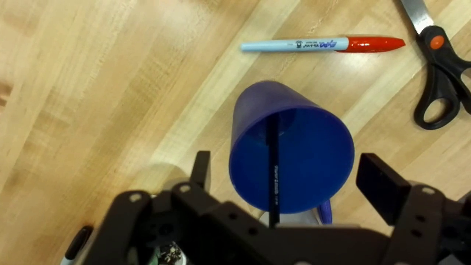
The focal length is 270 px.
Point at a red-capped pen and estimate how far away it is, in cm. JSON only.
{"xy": [347, 44], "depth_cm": 22.9}
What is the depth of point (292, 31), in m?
0.233
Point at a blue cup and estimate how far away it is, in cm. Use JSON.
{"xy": [316, 141], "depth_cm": 21.9}
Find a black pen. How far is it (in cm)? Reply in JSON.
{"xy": [82, 236], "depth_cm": 30.3}
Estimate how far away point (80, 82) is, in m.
0.242
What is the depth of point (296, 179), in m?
0.213
